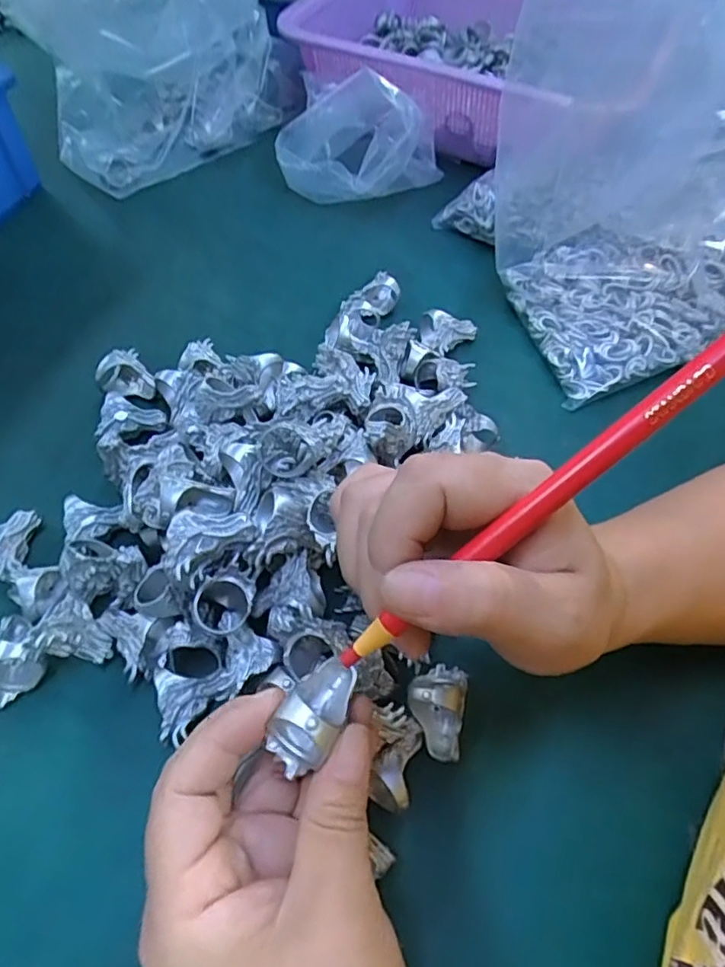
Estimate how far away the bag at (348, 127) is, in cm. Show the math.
Edge pixels: (277, 159), (429, 122)
Real size ≈ 12.4 cm
Size in the image = √((429 − 277)² + (159 − 122)²) = 156 px
Focal length ≈ 580 px
Depth = focal length × real size / size in the image = 580 × 12.4 / 156 = 46.1 cm
